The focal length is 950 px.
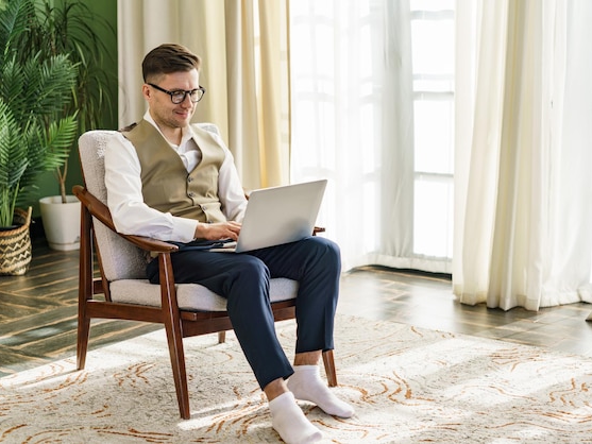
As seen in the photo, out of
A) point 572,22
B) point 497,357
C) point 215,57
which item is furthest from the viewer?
point 215,57

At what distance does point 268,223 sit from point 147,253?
1.65ft

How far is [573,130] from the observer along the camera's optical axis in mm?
3947

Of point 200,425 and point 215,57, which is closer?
point 200,425

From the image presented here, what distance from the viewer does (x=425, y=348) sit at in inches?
134

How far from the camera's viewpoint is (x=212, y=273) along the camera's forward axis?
276cm

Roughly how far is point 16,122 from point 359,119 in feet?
5.60

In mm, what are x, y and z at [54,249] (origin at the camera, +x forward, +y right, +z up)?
(5276, -1343, -151)

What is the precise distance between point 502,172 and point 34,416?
2122 millimetres

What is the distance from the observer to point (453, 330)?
3649 mm

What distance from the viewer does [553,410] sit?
2.77 metres

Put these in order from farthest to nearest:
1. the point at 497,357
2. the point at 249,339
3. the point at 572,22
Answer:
the point at 572,22
the point at 497,357
the point at 249,339

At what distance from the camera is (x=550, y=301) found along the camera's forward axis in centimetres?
398

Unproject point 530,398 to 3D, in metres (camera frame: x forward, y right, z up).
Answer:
(2.88, 0.71, -0.54)

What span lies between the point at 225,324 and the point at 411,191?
2.02m

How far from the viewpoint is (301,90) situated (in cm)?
464

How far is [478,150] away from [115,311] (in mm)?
1756

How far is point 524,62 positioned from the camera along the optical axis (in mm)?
3798

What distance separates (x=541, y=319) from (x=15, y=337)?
2068mm

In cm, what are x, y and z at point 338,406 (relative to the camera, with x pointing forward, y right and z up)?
(272, 12, -53)

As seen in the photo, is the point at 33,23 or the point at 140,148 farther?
the point at 33,23

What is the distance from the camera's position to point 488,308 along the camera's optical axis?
3.99 metres

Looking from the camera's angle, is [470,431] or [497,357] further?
[497,357]
